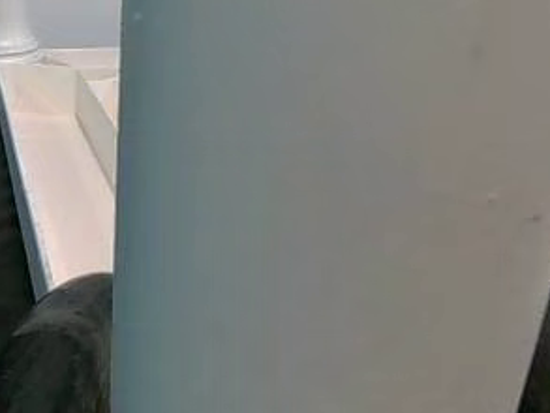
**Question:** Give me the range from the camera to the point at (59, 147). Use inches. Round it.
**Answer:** Close to 18 in.

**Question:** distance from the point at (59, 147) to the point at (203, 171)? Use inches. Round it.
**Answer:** About 16 in.

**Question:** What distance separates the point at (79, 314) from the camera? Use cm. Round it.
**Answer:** Close to 8 cm.

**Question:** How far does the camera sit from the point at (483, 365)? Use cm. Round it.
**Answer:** It's about 6 cm away.

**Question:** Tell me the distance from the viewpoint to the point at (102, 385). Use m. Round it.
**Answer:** It's about 0.07 m away.

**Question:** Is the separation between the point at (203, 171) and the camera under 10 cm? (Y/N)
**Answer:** Y

